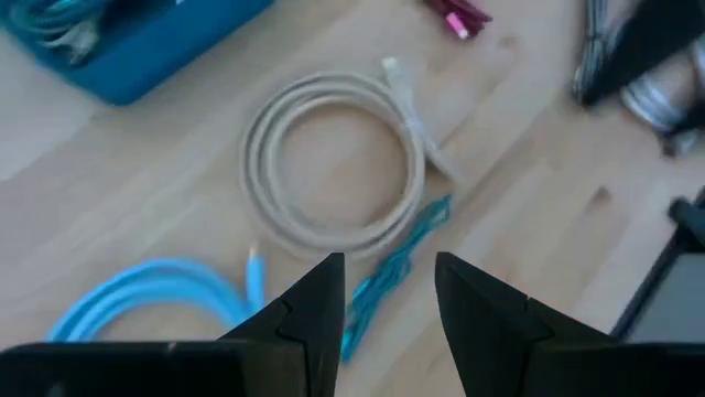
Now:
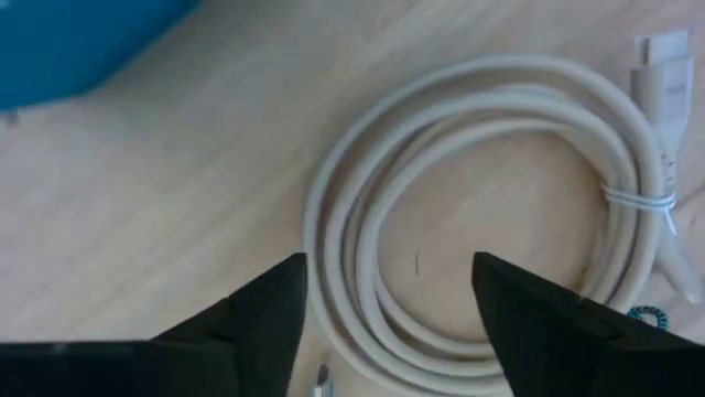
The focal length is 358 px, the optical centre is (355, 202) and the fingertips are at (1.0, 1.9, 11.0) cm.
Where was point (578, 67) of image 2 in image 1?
[357, 73]
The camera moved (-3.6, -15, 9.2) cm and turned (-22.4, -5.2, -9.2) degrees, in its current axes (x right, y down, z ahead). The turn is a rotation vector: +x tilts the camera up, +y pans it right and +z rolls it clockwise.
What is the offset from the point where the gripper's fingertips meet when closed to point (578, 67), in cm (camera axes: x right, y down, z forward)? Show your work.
Match in image 1: (357, 73)
Lens distortion: small
Without the rotation = (357, 73) rotated by (22.4, 5.2, 9.2) degrees = (435, -118)
Shift in y = -118 - 67 = -185 px
Pixels from centre = -118 - 202 = -320 px
Depth = (focal length * move down - pixels from centre * move ahead) / shift = (358 * (-15) - (-320) * 9.2) / (-185) = (-5370 - (-2944)) / (-185) = -2426 / (-185) = 13.1 cm
Right of the camera: about 8.3 cm
Down from the camera: about -5.0 cm
Offset = (right, down, depth) - fingertips = (8.3, -5.0, 13.1) - (1.0, 1.9, 11.0) = (7.3, -6.9, 2.1) cm
If I closed now, would that point be between the fingertips? no
